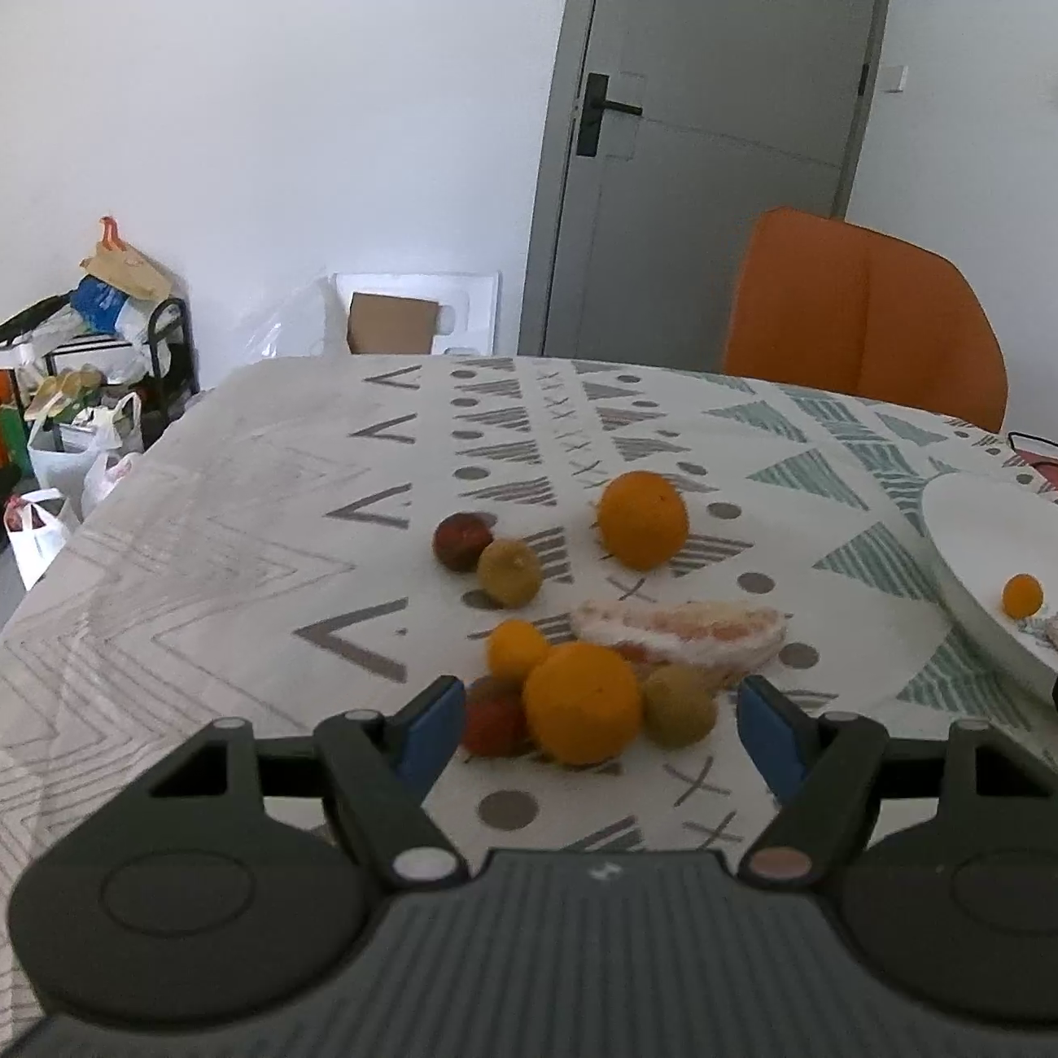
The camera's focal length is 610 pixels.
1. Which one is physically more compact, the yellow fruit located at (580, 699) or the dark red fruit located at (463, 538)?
the dark red fruit
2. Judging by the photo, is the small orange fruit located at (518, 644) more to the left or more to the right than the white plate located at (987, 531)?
left
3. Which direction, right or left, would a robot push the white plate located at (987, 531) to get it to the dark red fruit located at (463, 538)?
left
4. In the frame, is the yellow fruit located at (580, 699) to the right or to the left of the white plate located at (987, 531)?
left
